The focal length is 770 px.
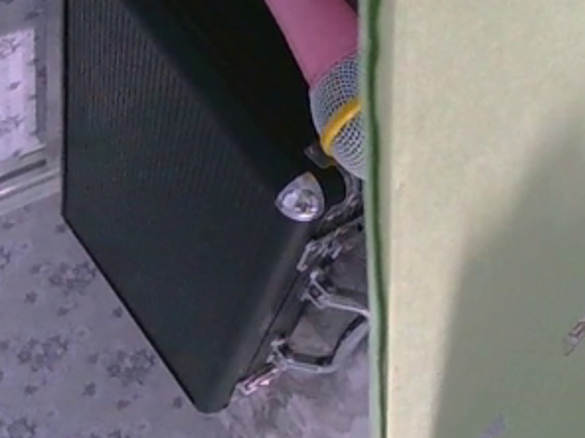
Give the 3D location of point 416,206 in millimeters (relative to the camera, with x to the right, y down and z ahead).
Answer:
(15, -2, 90)

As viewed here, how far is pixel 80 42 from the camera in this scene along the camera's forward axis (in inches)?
17.22

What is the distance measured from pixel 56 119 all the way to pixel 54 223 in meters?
0.149

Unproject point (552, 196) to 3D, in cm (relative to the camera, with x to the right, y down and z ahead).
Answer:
(4.5, -0.4, 13.0)

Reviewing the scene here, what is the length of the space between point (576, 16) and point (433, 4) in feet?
0.148

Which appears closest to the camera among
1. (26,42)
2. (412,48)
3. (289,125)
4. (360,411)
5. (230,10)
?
(412,48)

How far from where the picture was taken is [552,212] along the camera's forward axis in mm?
133

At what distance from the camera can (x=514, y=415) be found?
0.147 meters

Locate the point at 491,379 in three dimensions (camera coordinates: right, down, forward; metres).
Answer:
(0.035, 0.028, 0.132)

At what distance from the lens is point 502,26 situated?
95 millimetres

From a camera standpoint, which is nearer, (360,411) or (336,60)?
(336,60)

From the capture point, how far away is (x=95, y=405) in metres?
0.784

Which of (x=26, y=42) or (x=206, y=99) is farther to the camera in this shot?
(x=26, y=42)

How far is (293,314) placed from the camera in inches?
18.40

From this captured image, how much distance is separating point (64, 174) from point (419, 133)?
20.24 inches

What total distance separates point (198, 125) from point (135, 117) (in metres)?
0.068

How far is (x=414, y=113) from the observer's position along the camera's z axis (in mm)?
82

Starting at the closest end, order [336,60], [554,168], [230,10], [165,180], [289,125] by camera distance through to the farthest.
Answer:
1. [554,168]
2. [336,60]
3. [289,125]
4. [230,10]
5. [165,180]

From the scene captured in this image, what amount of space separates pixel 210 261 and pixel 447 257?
330 mm

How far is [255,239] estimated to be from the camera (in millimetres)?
373

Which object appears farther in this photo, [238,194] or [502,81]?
[238,194]

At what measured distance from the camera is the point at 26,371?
787mm

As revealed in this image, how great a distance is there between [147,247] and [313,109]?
0.692 feet
